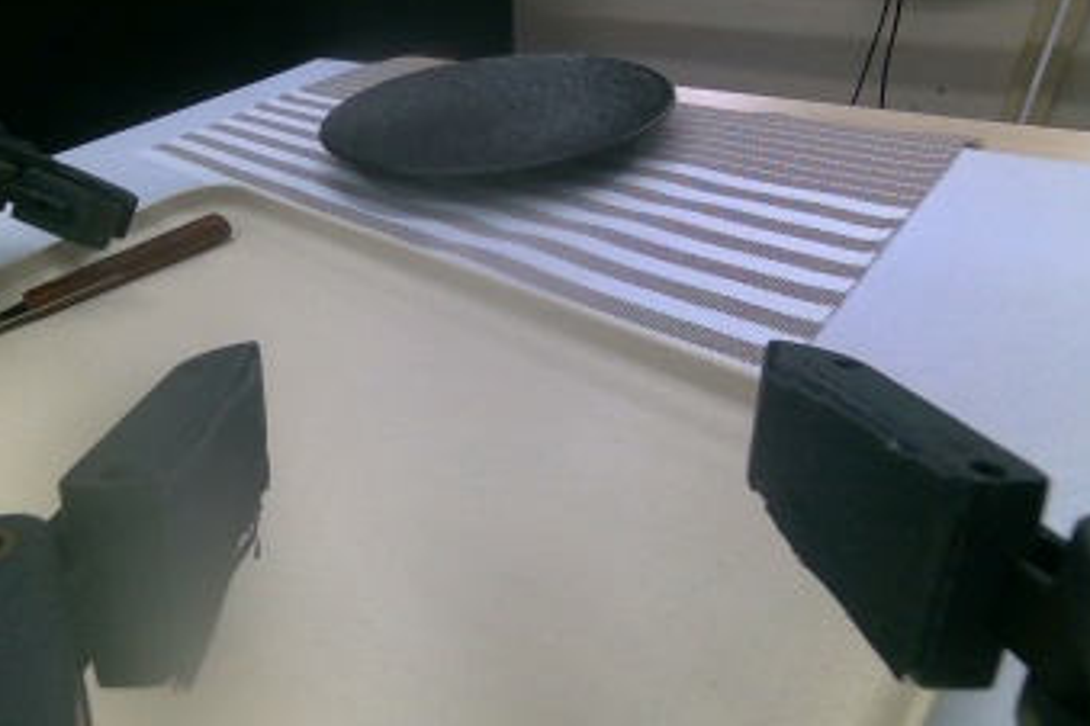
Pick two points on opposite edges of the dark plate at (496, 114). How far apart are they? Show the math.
True span ≈ 20.2 cm
Edge pixels: (320, 137), (674, 93)
Span in the image = √((674 - 320)² + (137 - 93)²) = 357 px
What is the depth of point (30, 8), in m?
0.726
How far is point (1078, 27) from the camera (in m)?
1.110
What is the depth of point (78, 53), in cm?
76.9
